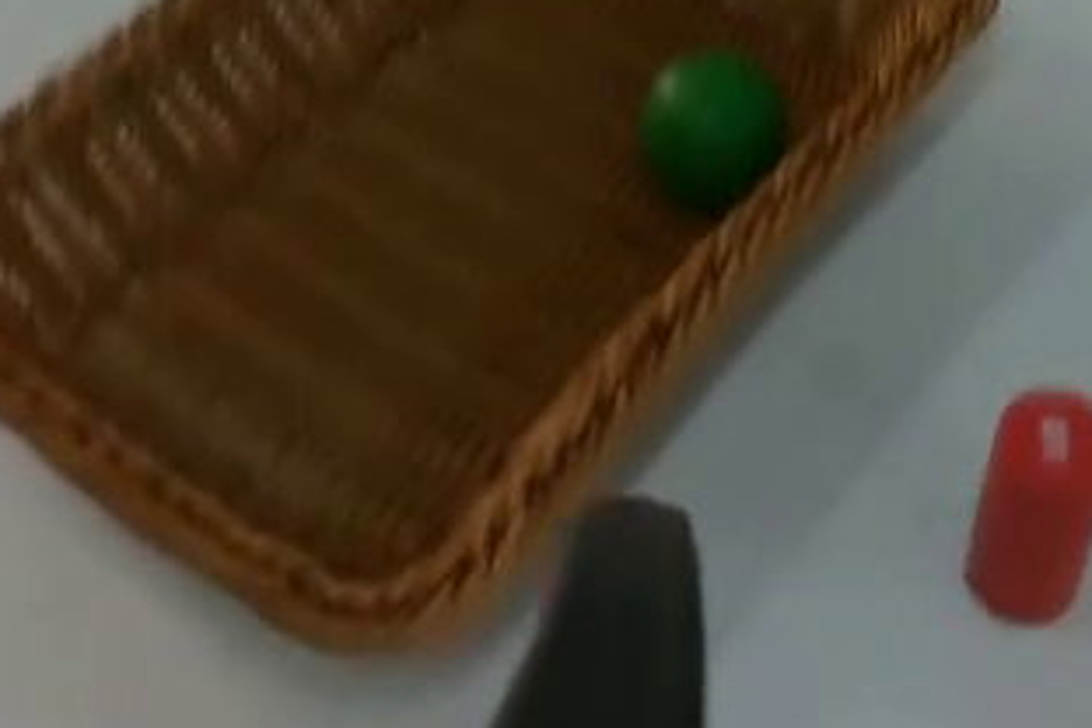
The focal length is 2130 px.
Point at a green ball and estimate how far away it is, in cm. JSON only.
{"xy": [715, 120], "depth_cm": 60.2}
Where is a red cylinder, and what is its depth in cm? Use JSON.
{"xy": [1055, 449], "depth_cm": 50.9}
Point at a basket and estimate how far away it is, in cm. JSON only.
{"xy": [323, 274], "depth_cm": 61.5}
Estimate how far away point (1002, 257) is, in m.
0.630
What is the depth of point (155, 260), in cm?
61.7
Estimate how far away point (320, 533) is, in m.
0.556
